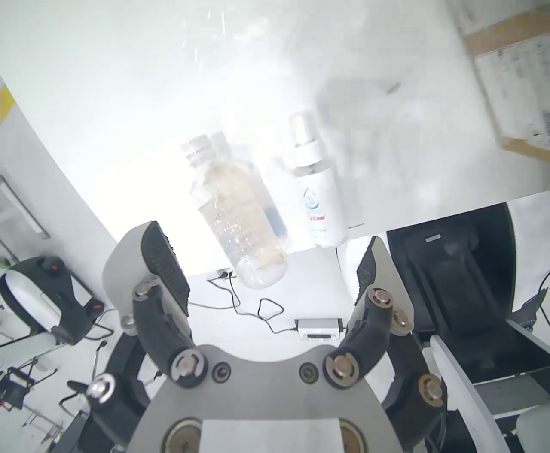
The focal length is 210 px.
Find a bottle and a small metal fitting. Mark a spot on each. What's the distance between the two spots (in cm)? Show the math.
Bottle: pixel (316, 176), depth ≈ 19.4 cm
Small metal fitting: pixel (100, 389), depth ≈ 6.4 cm
Gap across the image ≈ 14.7 cm
Depth gap = 19.4 - 6.4 = 13.0 cm
Total distance = √(gap across the image² + depth gap²) = √(14.7² + 13.0²) = 19.6 cm
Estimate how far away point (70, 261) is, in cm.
141.1
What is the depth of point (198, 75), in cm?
19.9
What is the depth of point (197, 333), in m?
1.553
